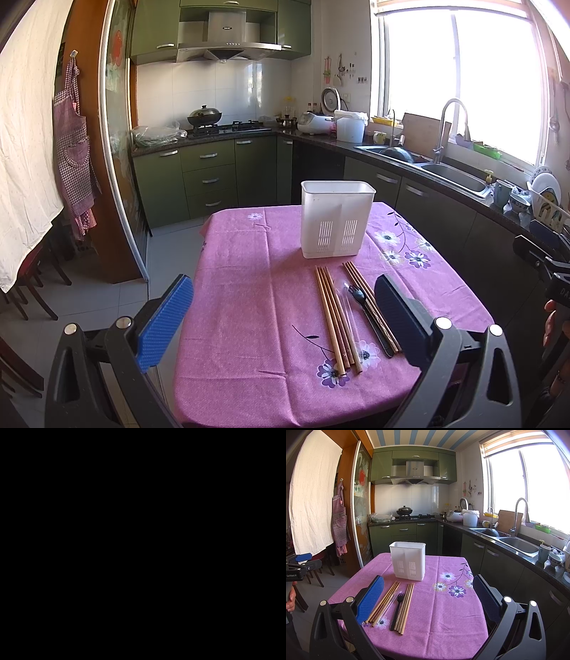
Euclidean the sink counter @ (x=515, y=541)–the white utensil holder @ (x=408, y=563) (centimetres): 104
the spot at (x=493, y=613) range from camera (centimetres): 6
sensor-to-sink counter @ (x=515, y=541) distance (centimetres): 83
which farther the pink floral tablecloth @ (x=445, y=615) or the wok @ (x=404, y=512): wok
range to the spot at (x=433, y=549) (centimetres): 219
